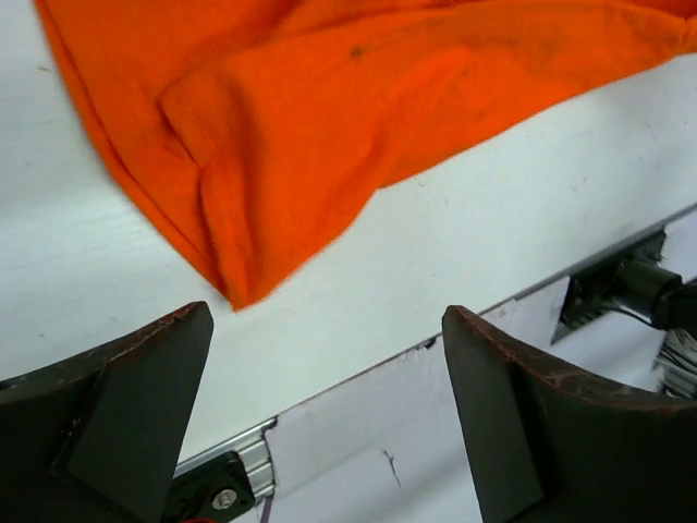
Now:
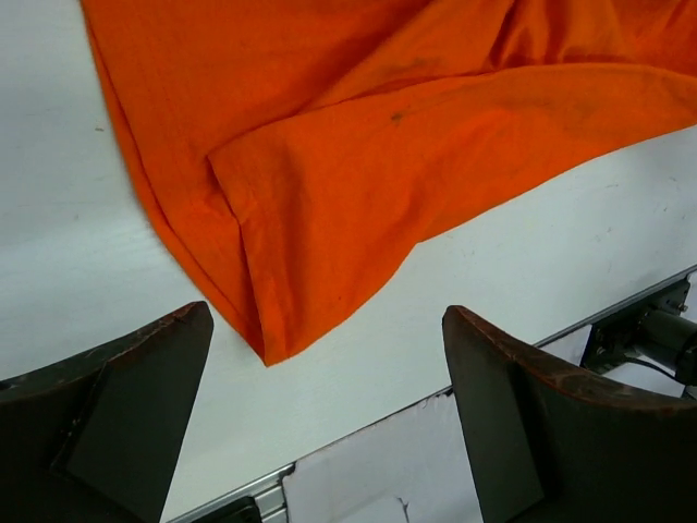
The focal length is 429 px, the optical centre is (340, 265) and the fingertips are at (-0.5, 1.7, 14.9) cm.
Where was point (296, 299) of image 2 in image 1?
[254, 243]
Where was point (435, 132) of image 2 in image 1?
[396, 71]
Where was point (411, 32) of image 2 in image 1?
out of view
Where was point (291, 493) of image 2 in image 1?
[274, 446]
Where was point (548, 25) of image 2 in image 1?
out of view
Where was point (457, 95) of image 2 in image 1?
[419, 30]
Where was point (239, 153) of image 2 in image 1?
[192, 93]
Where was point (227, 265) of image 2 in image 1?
[189, 211]
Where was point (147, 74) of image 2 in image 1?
[89, 6]
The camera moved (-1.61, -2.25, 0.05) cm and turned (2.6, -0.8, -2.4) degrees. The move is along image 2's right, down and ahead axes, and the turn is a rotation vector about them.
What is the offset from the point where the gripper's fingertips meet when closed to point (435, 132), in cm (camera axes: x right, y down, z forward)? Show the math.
Same point in image 1: (396, 71)
Lens distortion: small
Without the rotation = (396, 71) rotated by (-2.6, 0.8, 2.4) degrees = (409, 96)
Disparity in y = 96 - 132 = -36 px
Pixels from centre = 96 - 265 = -169 px
Depth = (focal length · move down - pixels from centre · move ahead) / disparity = (429 · (-2.25) - (-169) · 0.05) / (-36) = (-965.25 - (-8.45)) / (-36) = -956.8 / (-36) = 26.6 cm
Right of the camera = (x - centre x) · depth / focal length = (435 - 340) · 26.6 / 429 = 5.9 cm
Down from the camera = (y - centre y) · depth / focal length = (132 - 265) · 26.6 / 429 = -8.2 cm
From the fingertips = (right, down, depth) - fingertips = (5.9, -8.2, 26.6) - (-0.5, 1.7, 14.9) = (6.4, -9.9, 11.7) cm
Between the fingers? no
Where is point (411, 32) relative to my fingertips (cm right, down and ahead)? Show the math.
Same point in image 1: out of view, so can't triangulate
Estimated depth ≈ 22.2 cm
Right of the camera = (x - centre x) · depth / focal length = (411 - 340) · 22.2 / 429 = 3.7 cm
Down from the camera = (y - centre y) · depth / focal length = (32 - 265) · 22.2 / 429 = -12.1 cm
From the fingertips = (right, down, depth) - fingertips = (3.7, -12.1, 22.2) - (-0.5, 1.7, 14.9) = (4.2, -13.8, 7.3) cm
Between the fingers? no
